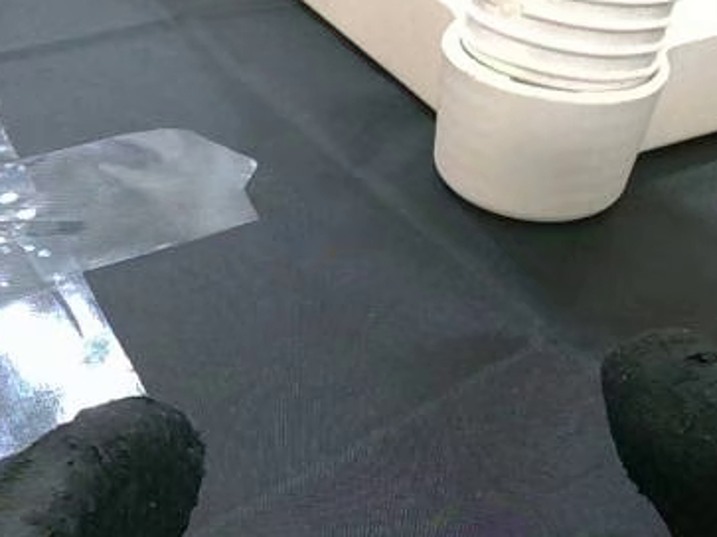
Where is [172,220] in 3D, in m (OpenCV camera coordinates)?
(-0.050, -0.012, 0.213)

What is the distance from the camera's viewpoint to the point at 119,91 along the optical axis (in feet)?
0.870

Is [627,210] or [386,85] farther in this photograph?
[386,85]

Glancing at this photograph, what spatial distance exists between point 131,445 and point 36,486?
14 millimetres

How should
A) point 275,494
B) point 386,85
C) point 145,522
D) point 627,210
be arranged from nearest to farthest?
point 145,522 → point 275,494 → point 627,210 → point 386,85

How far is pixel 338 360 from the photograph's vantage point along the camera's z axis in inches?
6.96

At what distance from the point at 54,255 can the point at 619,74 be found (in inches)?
5.69

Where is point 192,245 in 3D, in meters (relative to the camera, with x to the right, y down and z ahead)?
(-0.043, -0.005, 0.205)

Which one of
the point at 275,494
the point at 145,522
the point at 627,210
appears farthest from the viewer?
the point at 627,210

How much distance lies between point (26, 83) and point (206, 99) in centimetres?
6.0

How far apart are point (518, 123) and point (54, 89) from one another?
0.156m

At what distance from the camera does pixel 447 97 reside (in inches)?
8.34

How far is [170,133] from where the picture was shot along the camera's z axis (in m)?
0.246

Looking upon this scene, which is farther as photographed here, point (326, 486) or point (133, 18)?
point (133, 18)

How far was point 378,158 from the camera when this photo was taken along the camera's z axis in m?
0.241

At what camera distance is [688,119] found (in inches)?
9.58

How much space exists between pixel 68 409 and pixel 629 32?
147mm

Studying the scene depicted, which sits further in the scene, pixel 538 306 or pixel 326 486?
pixel 538 306

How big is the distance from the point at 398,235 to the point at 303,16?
0.141m

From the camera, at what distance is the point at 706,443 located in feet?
0.245

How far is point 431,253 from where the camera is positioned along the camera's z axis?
20.8 cm

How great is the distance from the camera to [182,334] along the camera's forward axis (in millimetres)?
182

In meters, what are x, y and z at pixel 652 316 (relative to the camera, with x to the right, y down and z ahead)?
(0.073, 0.012, 0.193)
